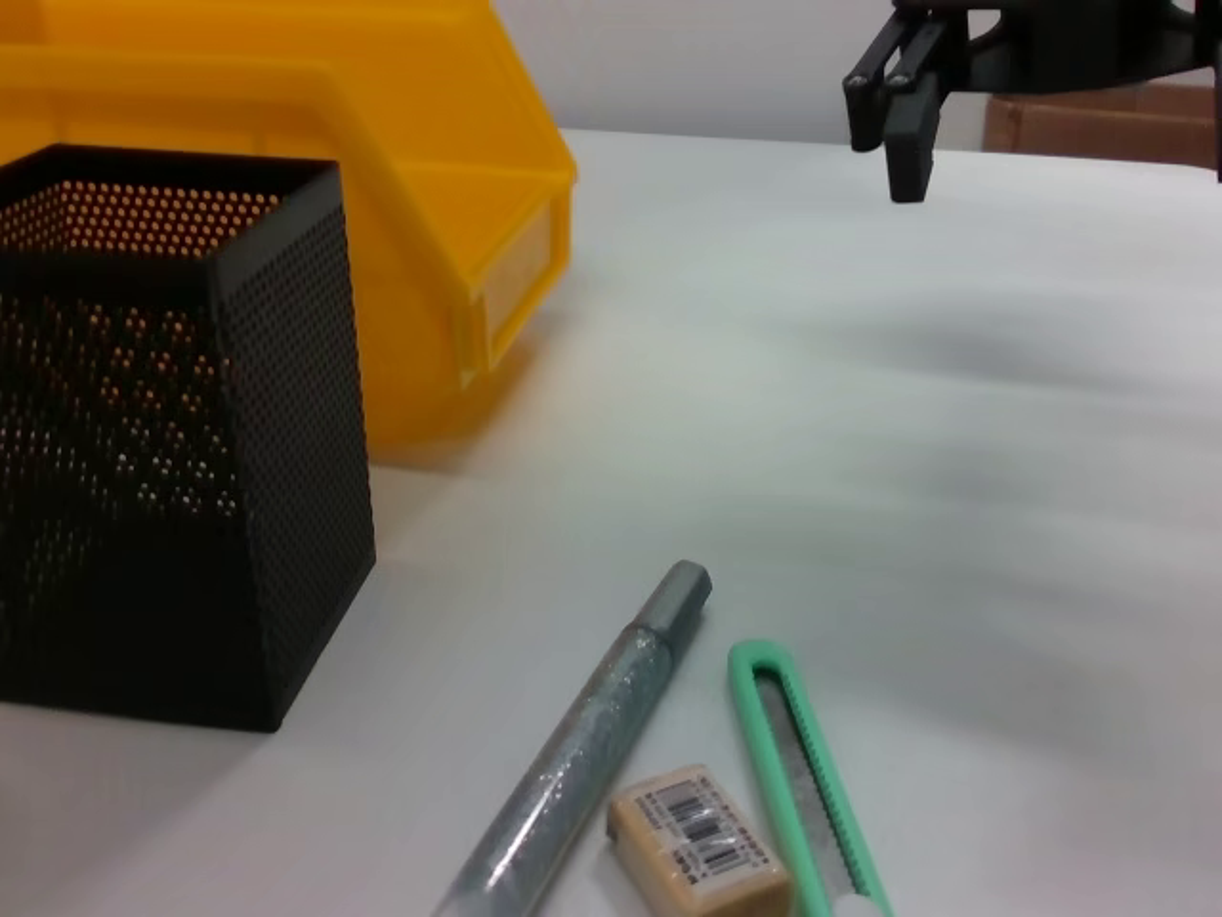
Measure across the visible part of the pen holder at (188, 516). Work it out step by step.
True span ≈ 12.8 cm
Edges: (187, 155), (187, 721)
Apparent span = 721 − 155 = 566 px
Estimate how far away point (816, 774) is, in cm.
24.4
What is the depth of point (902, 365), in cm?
43.3
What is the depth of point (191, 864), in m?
0.226
